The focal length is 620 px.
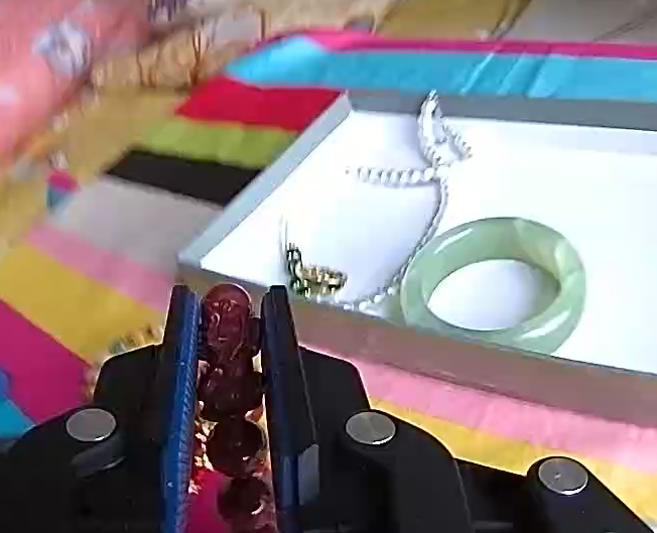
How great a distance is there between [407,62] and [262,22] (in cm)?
51.1

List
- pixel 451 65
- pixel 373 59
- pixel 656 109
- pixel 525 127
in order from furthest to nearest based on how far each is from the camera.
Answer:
1. pixel 373 59
2. pixel 451 65
3. pixel 525 127
4. pixel 656 109

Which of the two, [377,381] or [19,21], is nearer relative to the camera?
[377,381]

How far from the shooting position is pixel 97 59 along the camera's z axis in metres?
1.157

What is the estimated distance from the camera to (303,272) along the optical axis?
29.1 centimetres

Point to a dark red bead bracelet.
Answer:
(234, 397)

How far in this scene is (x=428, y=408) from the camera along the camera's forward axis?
0.228 m

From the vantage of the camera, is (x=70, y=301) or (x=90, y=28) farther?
(x=90, y=28)

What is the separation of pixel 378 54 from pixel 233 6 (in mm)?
568

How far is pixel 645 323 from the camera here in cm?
22.2

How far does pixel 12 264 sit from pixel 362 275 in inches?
9.79

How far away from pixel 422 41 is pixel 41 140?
2.659ft

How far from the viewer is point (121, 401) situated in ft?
0.294

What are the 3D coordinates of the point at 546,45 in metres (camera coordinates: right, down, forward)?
(0.170, -0.158, 0.428)

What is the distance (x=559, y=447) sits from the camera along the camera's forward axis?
0.651 ft

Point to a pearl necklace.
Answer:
(435, 145)

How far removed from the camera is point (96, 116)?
103.6 centimetres

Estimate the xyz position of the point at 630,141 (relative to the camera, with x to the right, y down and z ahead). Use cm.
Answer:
(16.2, -5.8, 29.6)

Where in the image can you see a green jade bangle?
[506, 286]

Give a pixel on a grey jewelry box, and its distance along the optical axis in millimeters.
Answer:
(526, 377), 205 millimeters

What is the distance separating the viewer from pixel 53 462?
7.0cm
